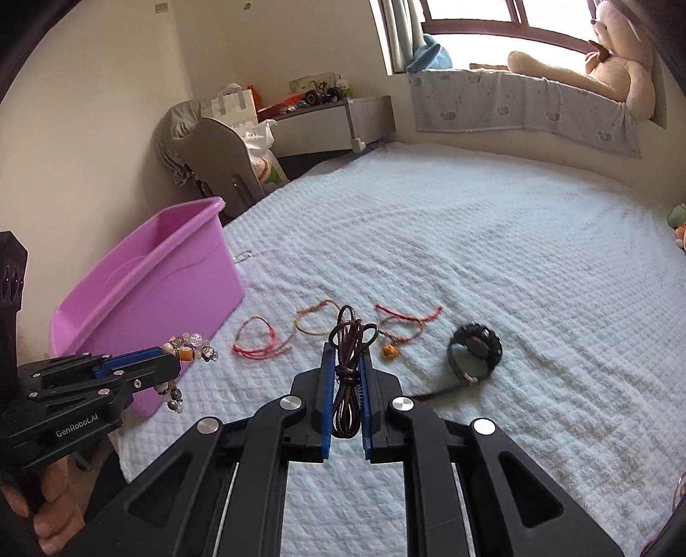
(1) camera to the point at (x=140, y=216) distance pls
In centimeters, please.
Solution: 108.1 centimeters
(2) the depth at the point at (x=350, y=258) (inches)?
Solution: 19.4 inches
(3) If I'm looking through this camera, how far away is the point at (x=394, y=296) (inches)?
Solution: 15.8 inches
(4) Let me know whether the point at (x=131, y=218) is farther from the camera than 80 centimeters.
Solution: yep
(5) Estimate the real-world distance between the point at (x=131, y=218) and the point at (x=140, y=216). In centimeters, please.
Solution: 5.7 centimeters
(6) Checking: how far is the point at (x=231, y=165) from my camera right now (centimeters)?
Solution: 85.1 centimeters
